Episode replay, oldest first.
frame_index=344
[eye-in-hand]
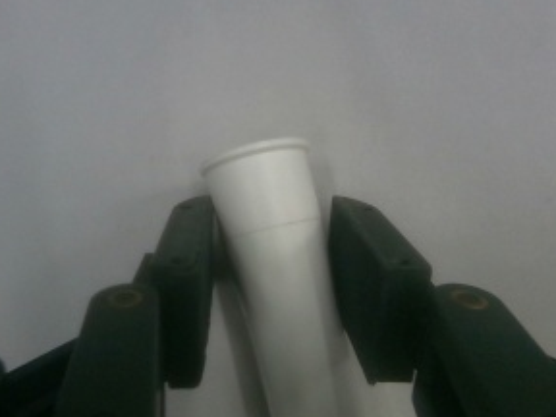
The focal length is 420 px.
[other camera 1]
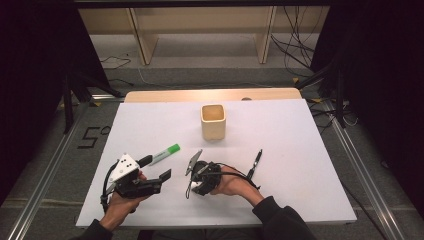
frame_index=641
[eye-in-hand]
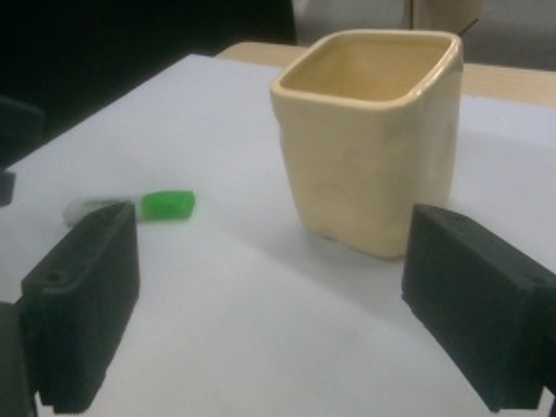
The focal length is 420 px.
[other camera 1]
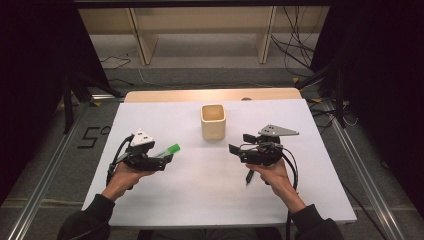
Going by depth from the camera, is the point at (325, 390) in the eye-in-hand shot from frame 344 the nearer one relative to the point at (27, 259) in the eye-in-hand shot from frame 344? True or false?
true
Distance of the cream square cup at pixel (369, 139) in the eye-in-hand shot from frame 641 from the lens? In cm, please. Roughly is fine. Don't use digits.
twenty-one centimetres
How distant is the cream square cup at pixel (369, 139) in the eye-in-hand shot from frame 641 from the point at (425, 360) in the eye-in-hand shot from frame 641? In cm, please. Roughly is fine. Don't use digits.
eleven centimetres
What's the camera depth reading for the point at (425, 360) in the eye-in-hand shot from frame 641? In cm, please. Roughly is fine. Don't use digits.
twenty-two centimetres
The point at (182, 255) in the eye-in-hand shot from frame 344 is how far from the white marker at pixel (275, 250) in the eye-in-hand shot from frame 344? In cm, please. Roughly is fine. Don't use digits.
two centimetres
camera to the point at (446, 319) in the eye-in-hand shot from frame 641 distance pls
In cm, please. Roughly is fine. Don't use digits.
nine centimetres
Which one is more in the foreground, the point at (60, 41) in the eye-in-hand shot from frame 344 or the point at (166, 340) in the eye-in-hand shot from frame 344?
the point at (166, 340) in the eye-in-hand shot from frame 344
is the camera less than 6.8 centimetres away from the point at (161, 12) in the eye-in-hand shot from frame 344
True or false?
false
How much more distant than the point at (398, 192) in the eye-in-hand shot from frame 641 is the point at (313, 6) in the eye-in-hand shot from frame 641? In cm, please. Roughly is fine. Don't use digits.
two hundred thirty-eight centimetres
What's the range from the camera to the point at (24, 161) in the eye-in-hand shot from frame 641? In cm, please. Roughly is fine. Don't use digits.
forty-six centimetres
